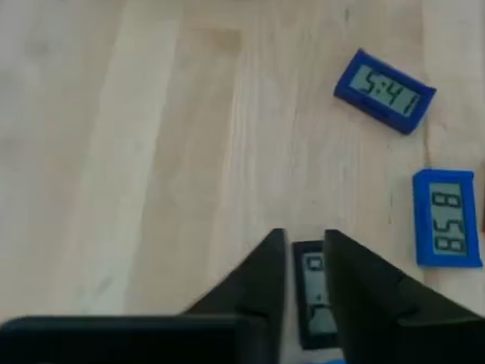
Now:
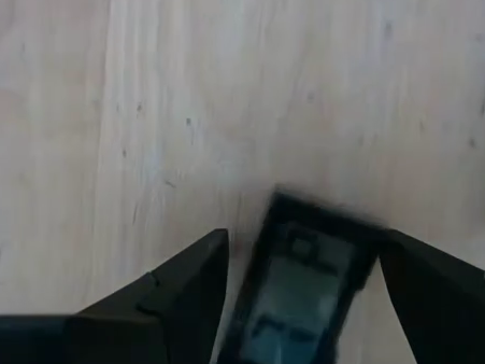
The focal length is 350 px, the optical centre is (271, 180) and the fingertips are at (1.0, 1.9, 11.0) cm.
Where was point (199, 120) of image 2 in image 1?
[261, 212]
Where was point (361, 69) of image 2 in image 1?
[335, 188]
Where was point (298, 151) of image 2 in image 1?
[308, 224]
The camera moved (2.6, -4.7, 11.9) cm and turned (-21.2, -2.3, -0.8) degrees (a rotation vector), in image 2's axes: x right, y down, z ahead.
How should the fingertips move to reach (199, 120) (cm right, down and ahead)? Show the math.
In image 1: (261, 212)
Lens distortion: small
With the camera's turn undone = (261, 212) rotated by (21.2, 2.3, 0.8) degrees = (276, 80)
Parallax in x = 276 − 199 = 77 px
Pixels from centre = 276 − 271 = 5 px
Depth = (focal length × move right − pixels from centre × move ahead) / parallax = (350 × 2.6 − 5 × 11.9) / 77 = (910 − 59.5) / 77 = 850.5 / 77 = 11.0 cm
Right of the camera = (x − centre x) × depth / focal length = (199 − 271) × 11.0 / 350 = -2.3 cm
Down from the camera = (y − centre y) × depth / focal length = (120 − 180) × 11.0 / 350 = -1.9 cm
From the fingertips = (right, down, depth) − fingertips = (-2.3, -1.9, 11.0) − (1.0, 1.9, 11.0) = (-3.3, -3.8, 0.0) cm
Between the fingers? no
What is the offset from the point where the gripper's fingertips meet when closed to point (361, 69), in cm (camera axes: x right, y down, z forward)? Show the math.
In image 1: (335, 188)
Lens distortion: small, but the shift is too small to rely on once the turn is undone
Depth ≈ 10.9 cm
Right of the camera = (x − centre x) × depth / focal length = (361 − 271) × 10.9 / 350 = 2.8 cm
Down from the camera = (y − centre y) × depth / focal length = (69 − 180) × 10.9 / 350 = -3.5 cm
From the fingertips = (right, down, depth) − fingertips = (2.8, -3.5, 10.9) − (1.0, 1.9, 11.0) = (1.8, -5.4, -0.1) cm
Between the fingers? no
